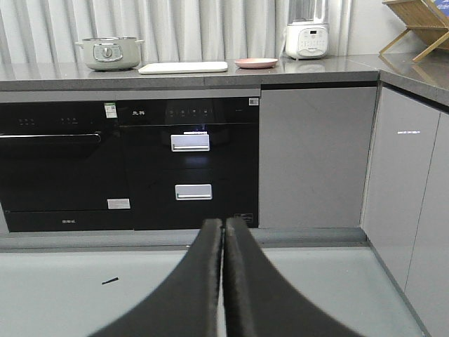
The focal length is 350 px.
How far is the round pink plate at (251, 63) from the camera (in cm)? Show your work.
Actual size ~ 17.4 cm
Opposite edges: (235, 63), (275, 63)
Apparent size = 275 - 235 = 40 px
Depth = focal length * actual size / apparent size = 350 * 17.4 / 40 = 152.2 cm
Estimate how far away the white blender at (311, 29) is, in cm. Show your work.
Actual size ~ 20.3 cm
Opposite edges: (286, 29), (327, 29)
Apparent size = 327 - 286 = 41 px
Depth = focal length * actual size / apparent size = 350 * 20.3 / 41 = 173.3 cm
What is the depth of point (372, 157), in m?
1.466
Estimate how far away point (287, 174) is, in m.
1.537
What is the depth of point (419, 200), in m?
1.095
